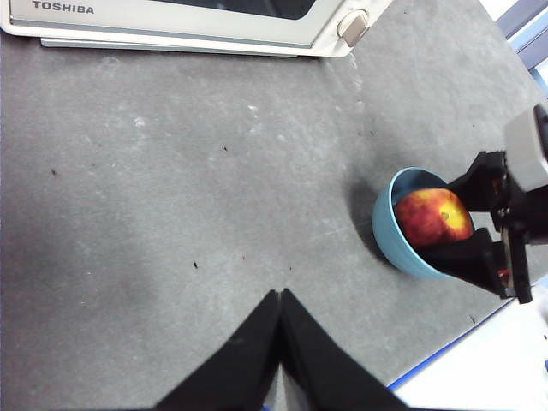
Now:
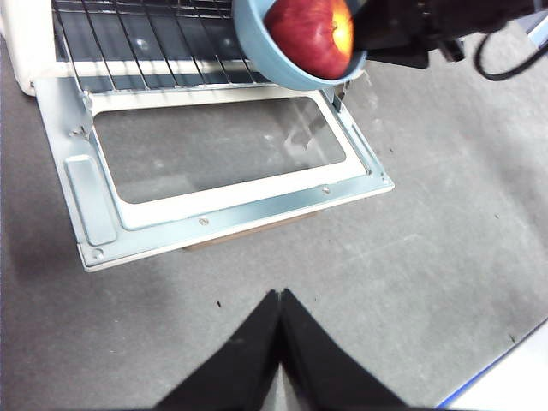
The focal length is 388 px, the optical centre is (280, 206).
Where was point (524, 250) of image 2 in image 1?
hidden
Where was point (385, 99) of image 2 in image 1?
[369, 83]
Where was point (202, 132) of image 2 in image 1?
[186, 94]
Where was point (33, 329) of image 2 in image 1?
[1, 274]
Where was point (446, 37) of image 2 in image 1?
moved
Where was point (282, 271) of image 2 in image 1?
[260, 239]
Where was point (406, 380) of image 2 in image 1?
[372, 350]
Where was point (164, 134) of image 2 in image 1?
[147, 92]
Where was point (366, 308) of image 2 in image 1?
[338, 281]
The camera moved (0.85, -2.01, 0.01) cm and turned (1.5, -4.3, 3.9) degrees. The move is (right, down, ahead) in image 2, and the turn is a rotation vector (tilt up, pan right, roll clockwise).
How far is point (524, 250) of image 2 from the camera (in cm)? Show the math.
Match in image 1: hidden, so can't triangulate
Depth ≈ 51.6 cm
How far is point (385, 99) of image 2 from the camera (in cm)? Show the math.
Match in image 1: (369, 83)
Lens distortion: small
Corrected for the turn = (369, 83) rotated by (-1.5, 4.3, -3.9) degrees = (391, 85)
Parallax in y = 85 - 99 = -14 px
Pixels from centre = 85 - 206 = -121 px
Depth = (focal length * move down - pixels from centre * move ahead) / parallax = (388 * (-2.01) - (-121) * 0.01) / (-14) = (-779.88 - (-1.21)) / (-14) = -778.67 / (-14) = 55.6 cm
